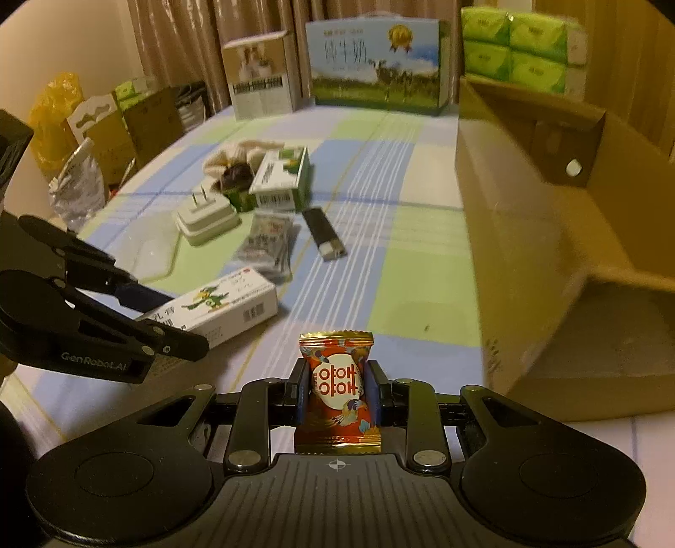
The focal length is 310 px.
Tell me if the red candy packet @ (336, 390) is beyond 7.6 inches from the camera. Return a boolean.
False

Tell me how far into the scene the point at (309, 315) sits, measured from the camera.
Approx. 9 inches.

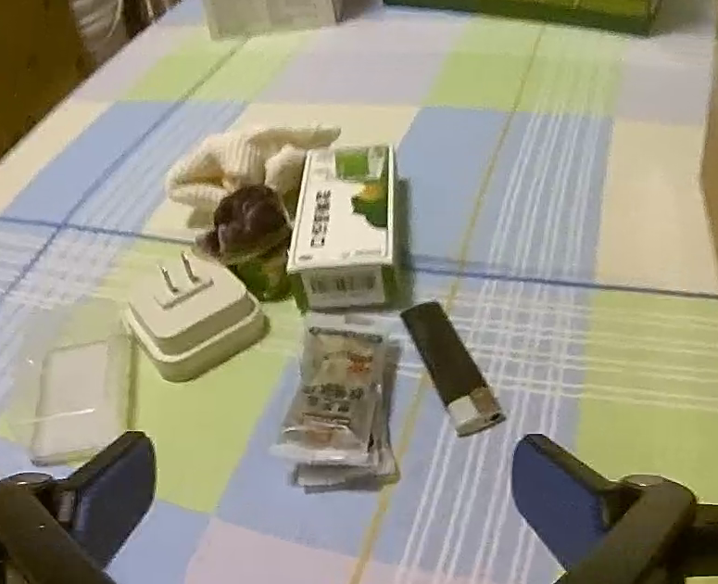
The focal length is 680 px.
Tell me if the black lighter @ (451, 370) is beyond 16 inches from the camera. Return a boolean.
False

Tell me how far into the scene the point at (678, 259) sits, measured from the camera.
Approx. 14 inches.

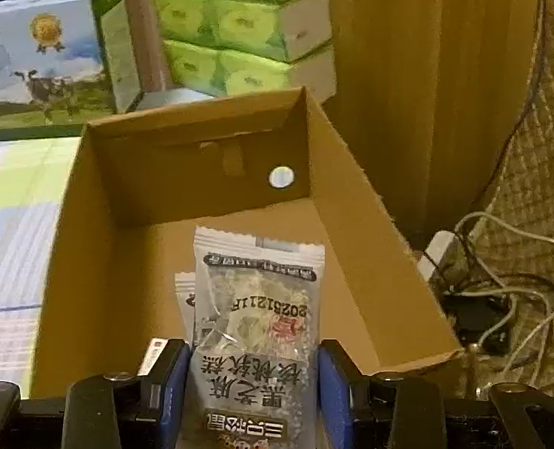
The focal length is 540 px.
Tell me if the point at (502, 427) is beyond 5.7 inches from the camera. Return a boolean.
False

Tell me how far into the scene the point at (339, 184) sits, measured from the camera.
Approx. 18 inches.

